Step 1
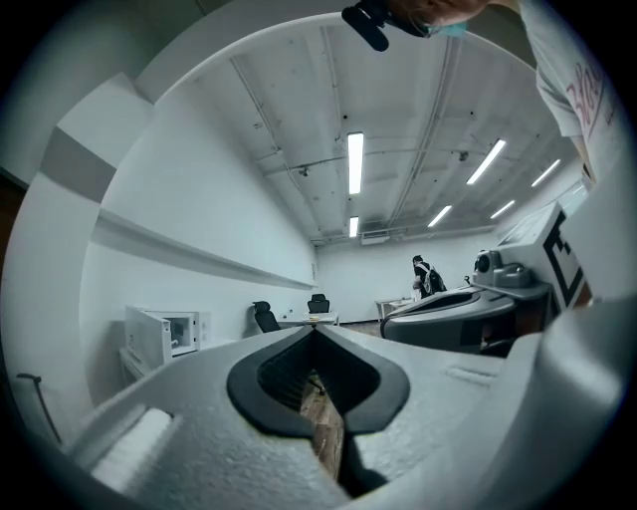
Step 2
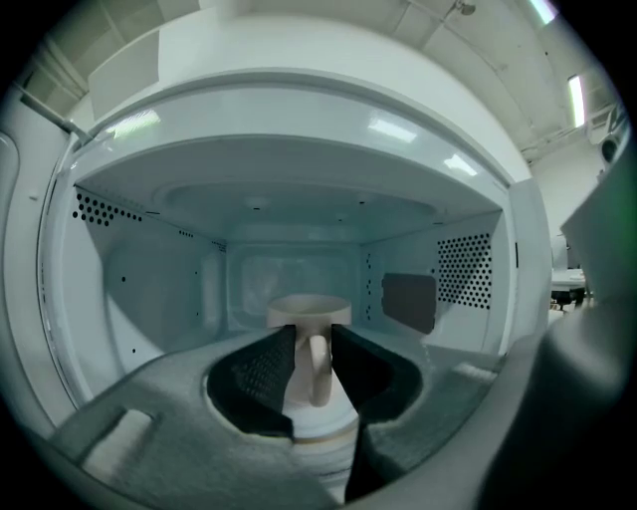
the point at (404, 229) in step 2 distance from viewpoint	0.6 feet.
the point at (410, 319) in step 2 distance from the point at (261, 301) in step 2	0.9 feet.
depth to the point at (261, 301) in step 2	0.9 feet.
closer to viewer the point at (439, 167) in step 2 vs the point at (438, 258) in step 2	The point at (439, 167) in step 2.
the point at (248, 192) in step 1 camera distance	5.9 feet.
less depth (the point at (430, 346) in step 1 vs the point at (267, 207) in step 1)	The point at (430, 346) in step 1.
